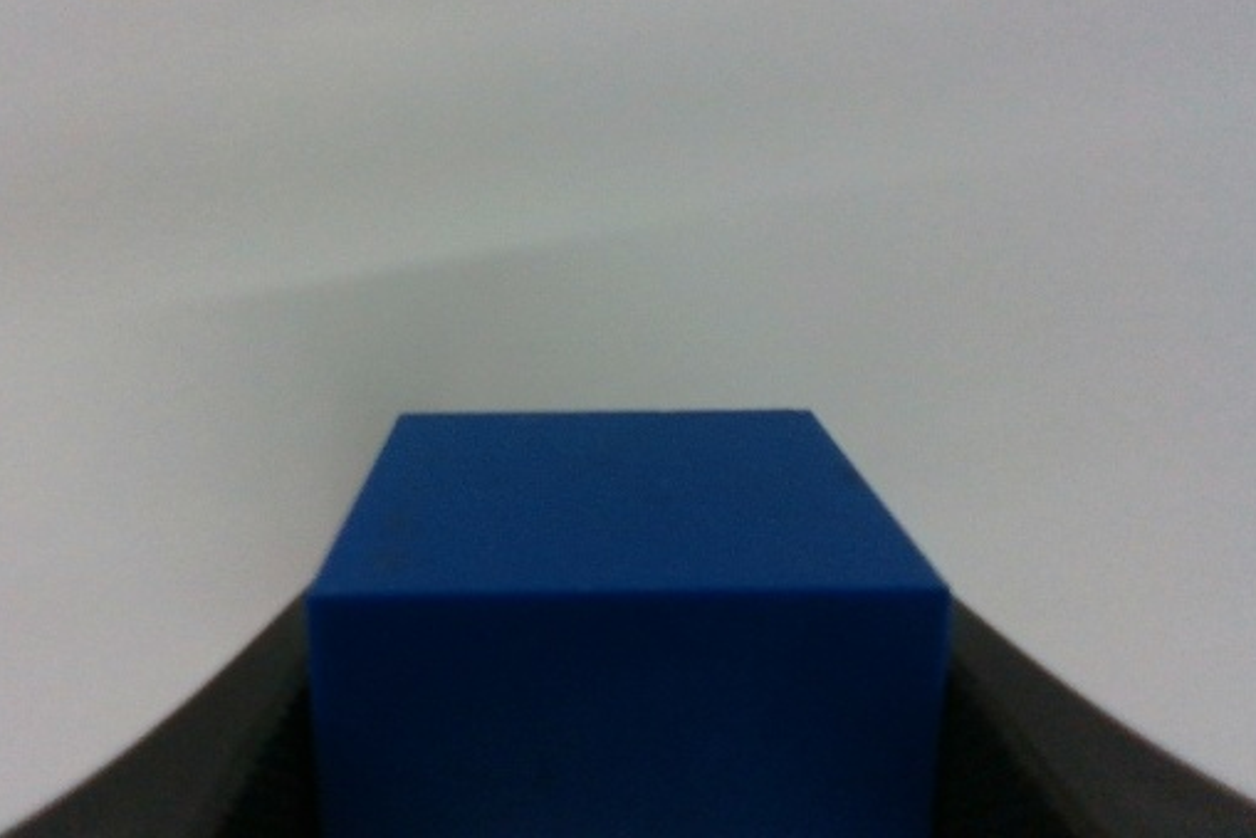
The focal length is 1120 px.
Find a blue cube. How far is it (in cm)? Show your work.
Pixel: (629, 599)
Edge pixels: (307, 626), (948, 622)
Size in pixels = sqrt((948 - 307)^2 + (626 - 622)^2) = 641 px
Physical size ≈ 5.8 cm
Distance from the camera = focal length * physical size / size in pixels = 1120 * 5.8 / 641 = 10.1 cm
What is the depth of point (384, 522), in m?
0.129
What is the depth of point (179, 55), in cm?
28.4
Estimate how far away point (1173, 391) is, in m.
0.279
